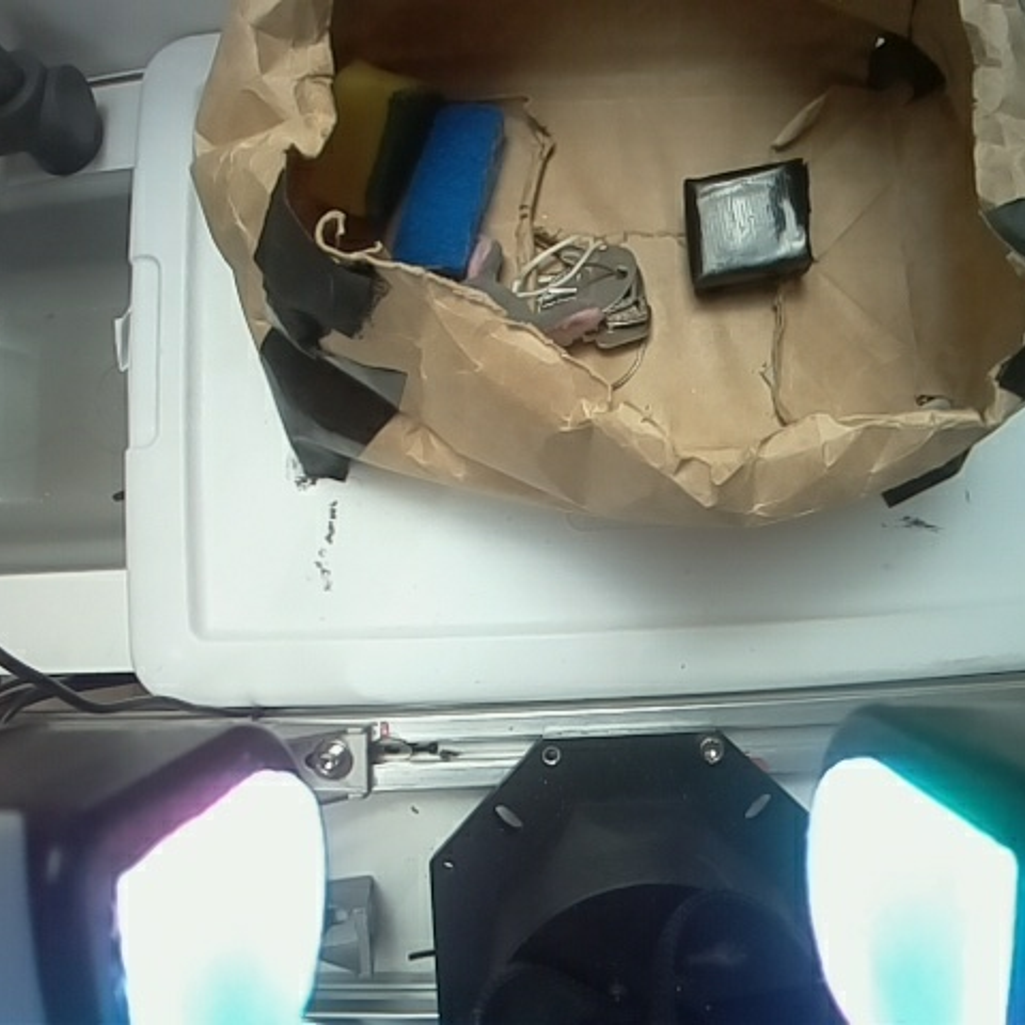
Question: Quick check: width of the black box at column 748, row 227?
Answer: 1.8 in

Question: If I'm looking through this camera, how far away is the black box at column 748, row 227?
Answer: 10.6 in

